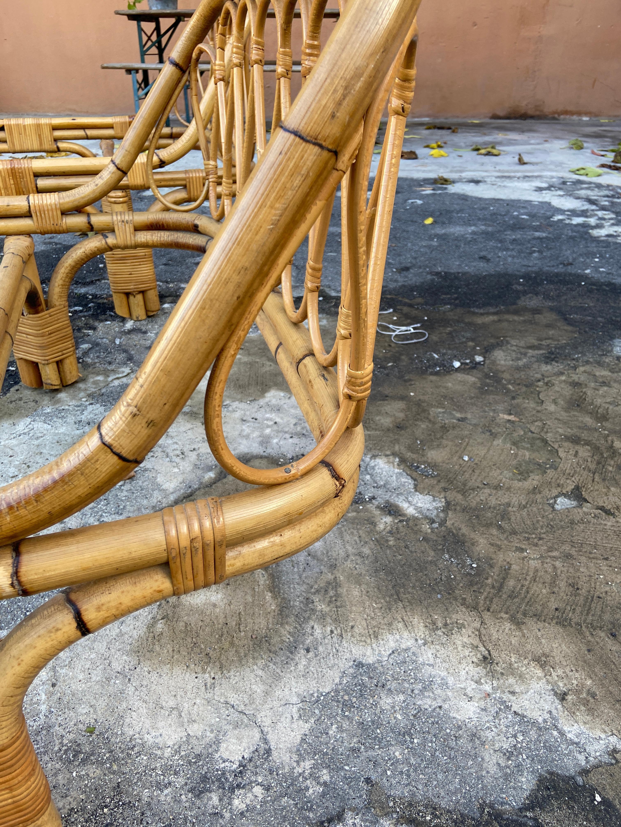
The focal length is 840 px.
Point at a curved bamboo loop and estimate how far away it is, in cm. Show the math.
Location: (201, 137)
Edges: (171, 208), (196, 46)
Apparent size = sqrt((196 - 171)^2 + (208 - 46)^2) = 164 px
Actual size: about 20.6 cm
Depth = focal length * actual size / apparent size = 840 * 20.6 / 164 = 105.5 cm
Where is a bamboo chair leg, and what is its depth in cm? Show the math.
Location: (131, 270)
Edges: (114, 189), (139, 320)
Apparent size = sqrt((139 - 114)^2 + (320 - 189)^2) = 133 px
Actual size: about 21.7 cm
Depth = focal length * actual size / apparent size = 840 * 21.7 / 133 = 137.1 cm
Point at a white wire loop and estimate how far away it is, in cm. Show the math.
Location: (401, 331)
Edges: (377, 323), (428, 337)
Apparent size = sqrt((428 - 377)^2 + (337 - 323)^2) = 53 px
Actual size: about 8.8 cm
Depth = focal length * actual size / apparent size = 840 * 8.8 / 53 = 139.5 cm
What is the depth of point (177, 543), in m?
0.645
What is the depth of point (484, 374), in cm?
128.5
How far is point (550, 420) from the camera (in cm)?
117.7
